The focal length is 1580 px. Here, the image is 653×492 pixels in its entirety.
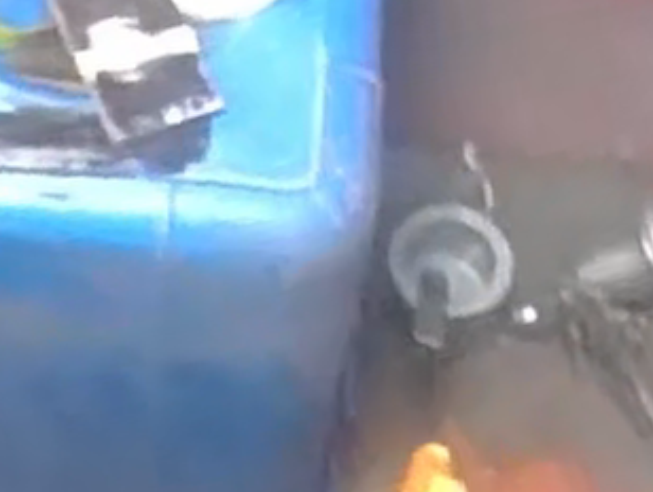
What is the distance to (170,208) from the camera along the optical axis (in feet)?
2.716

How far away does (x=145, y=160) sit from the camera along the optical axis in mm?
821

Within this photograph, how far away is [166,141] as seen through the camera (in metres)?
0.822

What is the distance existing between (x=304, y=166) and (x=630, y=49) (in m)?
0.618

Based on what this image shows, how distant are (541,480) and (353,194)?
391 millimetres

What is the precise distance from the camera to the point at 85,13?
82.5 cm

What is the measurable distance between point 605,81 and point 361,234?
2.023ft

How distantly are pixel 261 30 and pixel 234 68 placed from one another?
27 mm

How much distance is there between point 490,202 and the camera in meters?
1.476

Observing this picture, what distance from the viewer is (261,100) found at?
2.744 ft

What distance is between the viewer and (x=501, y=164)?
1.473 metres

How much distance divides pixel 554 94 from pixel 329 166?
0.611 metres

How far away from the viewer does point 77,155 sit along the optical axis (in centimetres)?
81.5

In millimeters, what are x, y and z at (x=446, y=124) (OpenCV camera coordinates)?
(106, -109, 1419)

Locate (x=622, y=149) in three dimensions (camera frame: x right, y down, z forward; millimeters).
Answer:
(267, -88, 1457)

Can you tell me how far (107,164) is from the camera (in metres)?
0.816

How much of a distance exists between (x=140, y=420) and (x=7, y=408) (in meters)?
0.095

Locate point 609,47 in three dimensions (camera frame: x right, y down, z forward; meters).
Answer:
(0.241, -0.170, 1.368)
